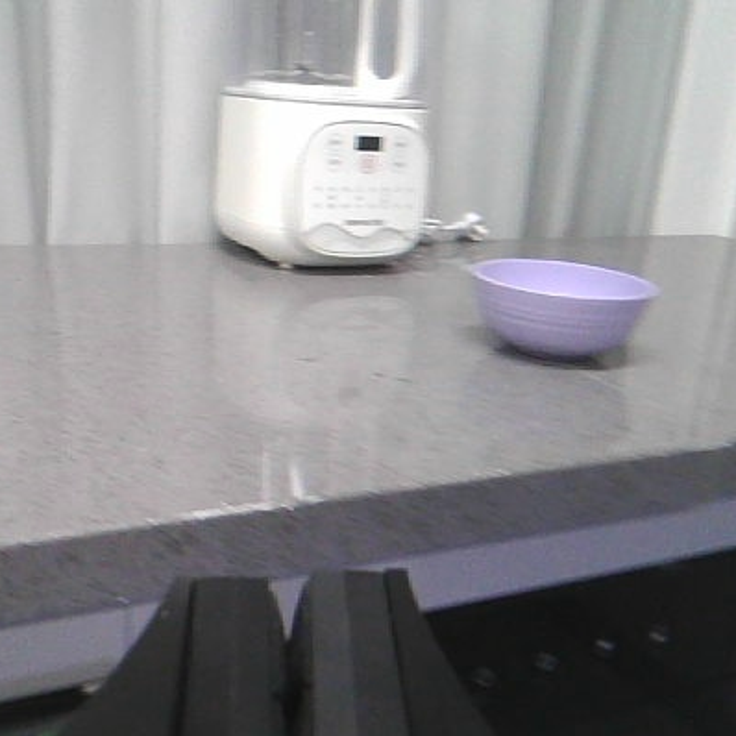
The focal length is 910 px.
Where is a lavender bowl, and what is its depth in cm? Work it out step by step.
Pixel: (557, 309)
Opposite edges: (478, 302), (638, 316)
Size in the image = √((638 - 478)² + (316 - 302)²) = 161 px
Real size ≈ 11.4 cm
Distance from the camera = focal length × real size / size in the image = 910 × 11.4 / 161 = 64.4 cm
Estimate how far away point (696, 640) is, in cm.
63.7
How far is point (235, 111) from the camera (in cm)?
93.3
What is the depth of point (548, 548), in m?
0.54
